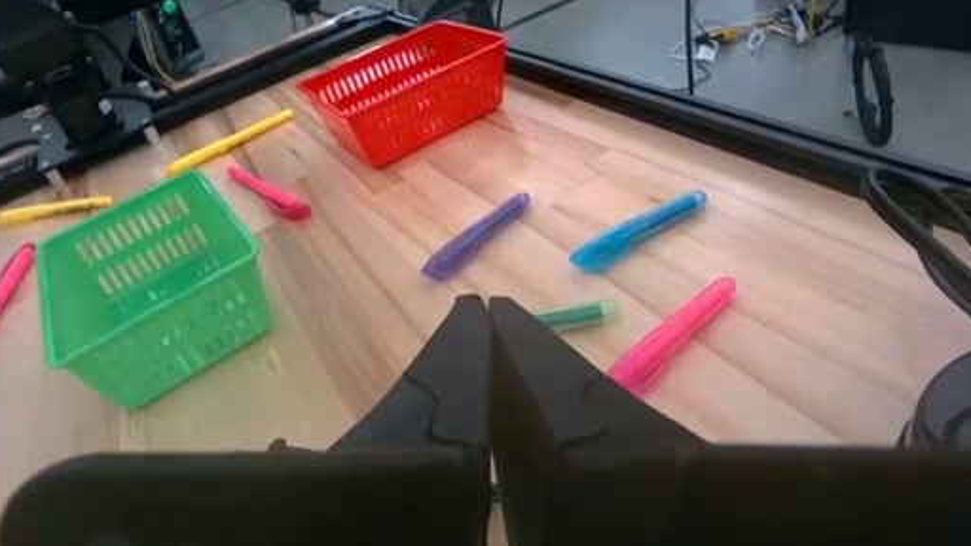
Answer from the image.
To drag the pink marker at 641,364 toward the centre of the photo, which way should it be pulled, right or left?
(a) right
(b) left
(b)
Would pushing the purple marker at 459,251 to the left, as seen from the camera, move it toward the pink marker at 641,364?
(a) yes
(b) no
(b)
